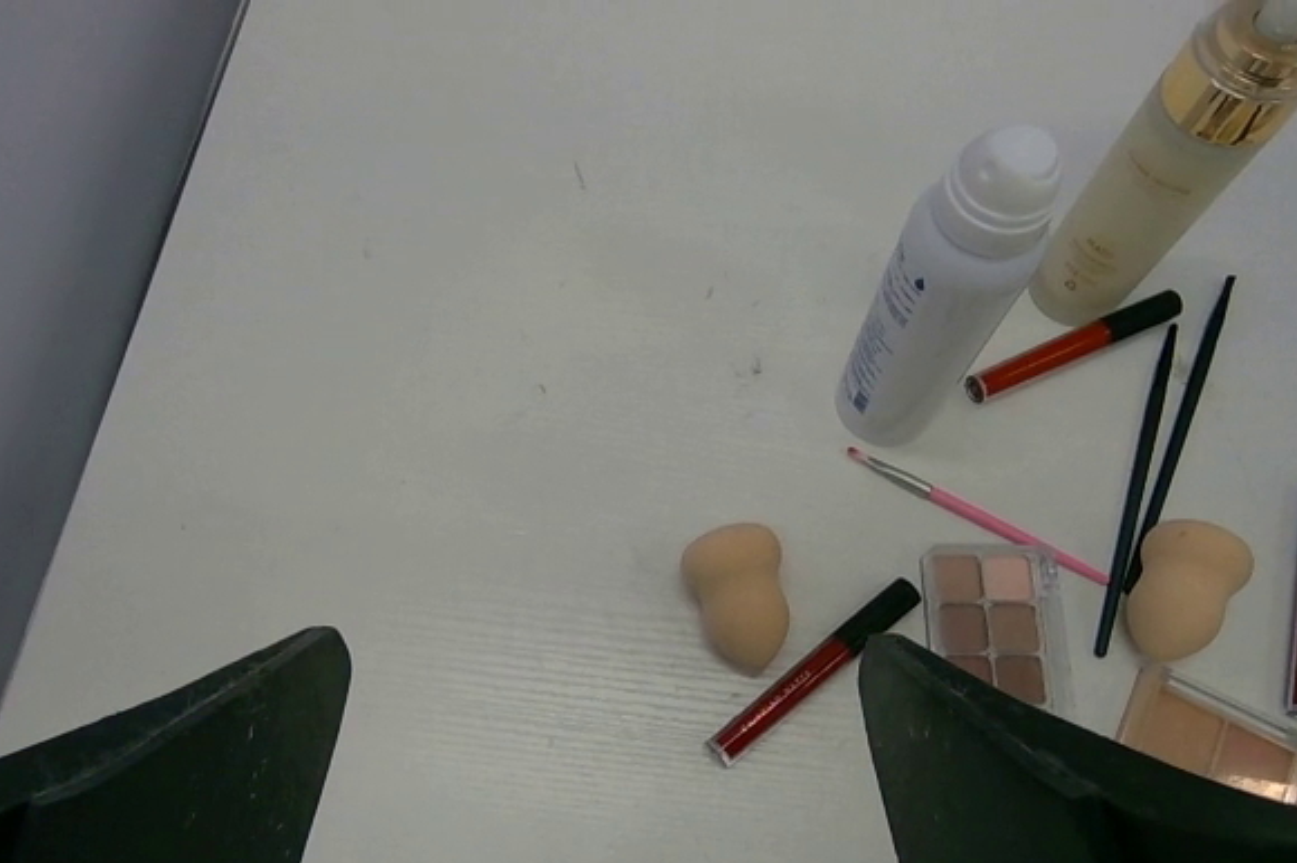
Operator: If the pink brush at (879, 468) were slid sideways to the farther side edge of the photo, which edge would it reach, left or right? Return JSON.
Robot: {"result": "left"}
Operator: If the pink brush at (879, 468) and the red-and-black lip tube at (1163, 307) were packed into a tray keeping their left-to-right order from the photo, which end would the pink brush at (879, 468) go in, left or right? Return JSON.
Robot: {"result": "left"}
Operator: In a vertically flipped version of this photo, is the red-and-black lip tube at (1163, 307) on the left or right? Return JSON.
Robot: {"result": "right"}
